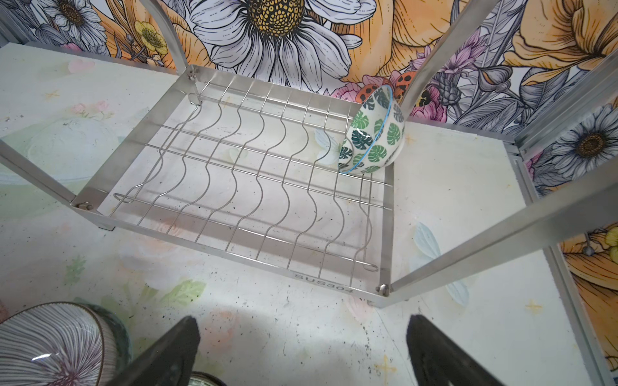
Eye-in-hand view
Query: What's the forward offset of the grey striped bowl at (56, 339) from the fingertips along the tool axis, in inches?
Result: Around 2.6 inches
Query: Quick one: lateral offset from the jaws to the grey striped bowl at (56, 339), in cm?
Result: Left by 22.6 centimetres
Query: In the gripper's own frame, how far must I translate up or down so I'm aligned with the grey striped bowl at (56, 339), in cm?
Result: Down by 10.6 centimetres
